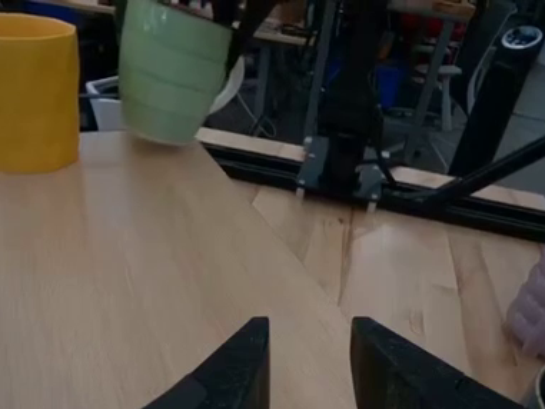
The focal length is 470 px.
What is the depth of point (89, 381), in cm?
19.7
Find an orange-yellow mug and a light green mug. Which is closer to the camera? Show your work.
Orange-yellow mug: at (6, 52), depth ≈ 29.5 cm
Light green mug: at (178, 86), depth ≈ 36.2 cm
Depths: 29.5 < 36.2
Closer: orange-yellow mug
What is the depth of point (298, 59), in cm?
309.8
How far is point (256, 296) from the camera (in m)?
0.262
